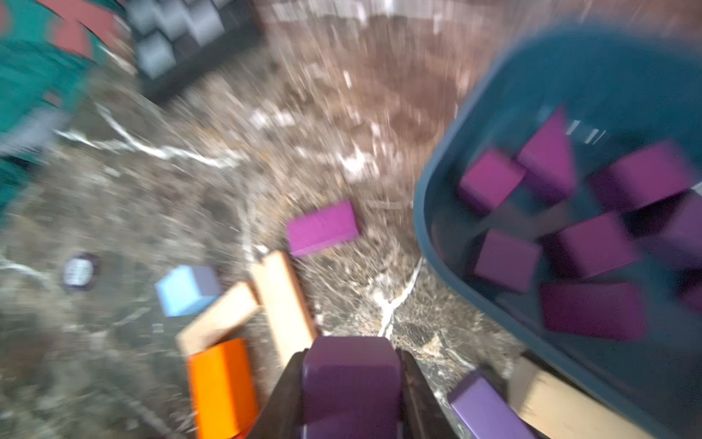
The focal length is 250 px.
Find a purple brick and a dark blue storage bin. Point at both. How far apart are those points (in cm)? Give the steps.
Purple brick: pixel (351, 384), depth ≈ 7.9 cm
Dark blue storage bin: pixel (421, 213), depth ≈ 13.8 cm
Offset across the image ≈ 6.7 cm
Depth offset = 13.8 - 7.9 = 5.9 cm
Distance = √(offset across the image² + depth offset²) = √(6.7² + 5.9²) = 8.9 cm
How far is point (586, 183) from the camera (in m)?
0.18
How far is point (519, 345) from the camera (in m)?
0.17
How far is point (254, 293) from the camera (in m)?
0.21
